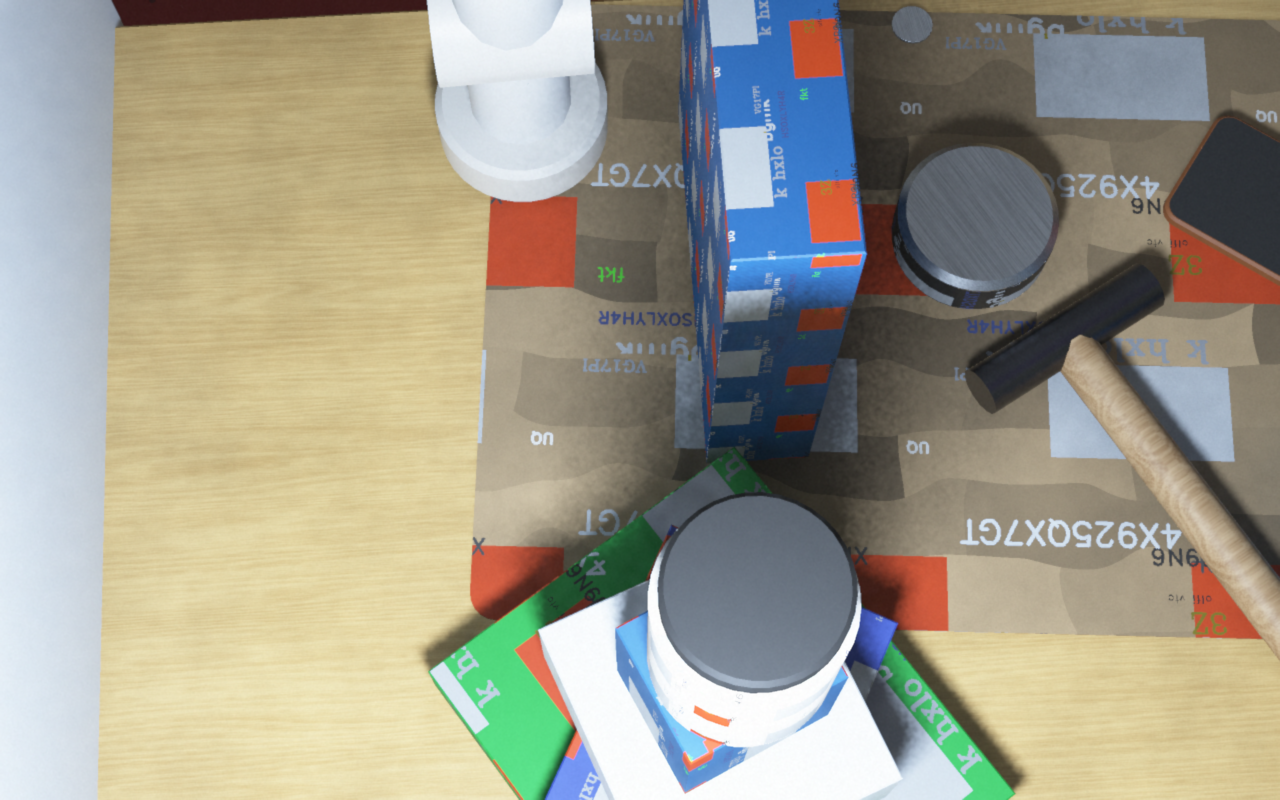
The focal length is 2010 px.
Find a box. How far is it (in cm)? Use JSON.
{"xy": [768, 215], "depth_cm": 78.9}
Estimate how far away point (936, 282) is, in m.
1.05
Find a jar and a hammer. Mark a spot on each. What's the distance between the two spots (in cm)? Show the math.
Jar: at (750, 618), depth ≈ 67.8 cm
Hammer: at (1134, 429), depth ≈ 102.6 cm
Offset in the image plane ≈ 22.3 cm
Depth offset = 102.6 − 67.8 = 34.8 cm
Distance = √(offset in the image plane² + depth offset²) = √(22.3² + 34.8²) = 41.3 cm
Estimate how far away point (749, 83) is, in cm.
80.8
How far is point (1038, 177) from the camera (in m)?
1.06
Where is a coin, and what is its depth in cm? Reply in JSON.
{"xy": [912, 24], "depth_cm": 112.5}
